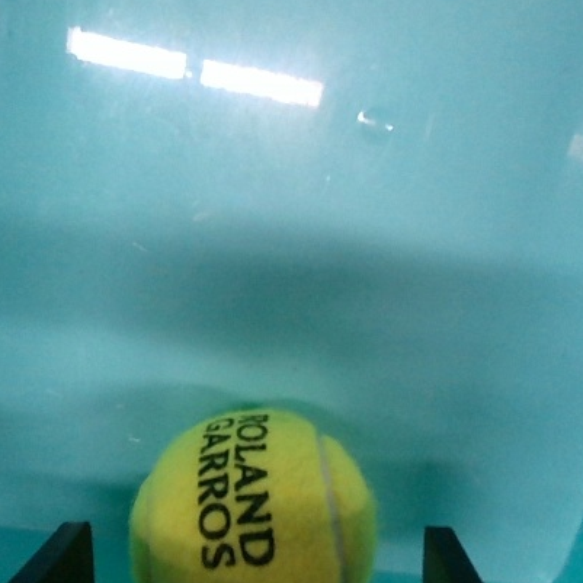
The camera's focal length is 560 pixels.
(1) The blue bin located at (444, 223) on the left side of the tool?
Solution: No.
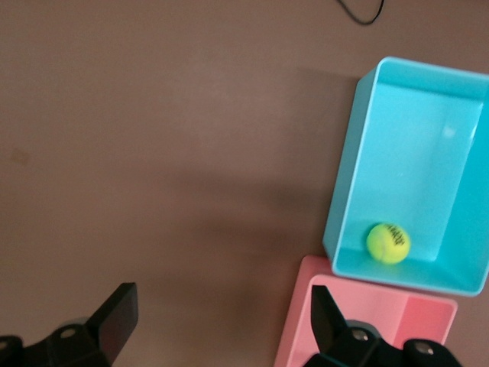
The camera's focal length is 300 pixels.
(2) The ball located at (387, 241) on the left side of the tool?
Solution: No.
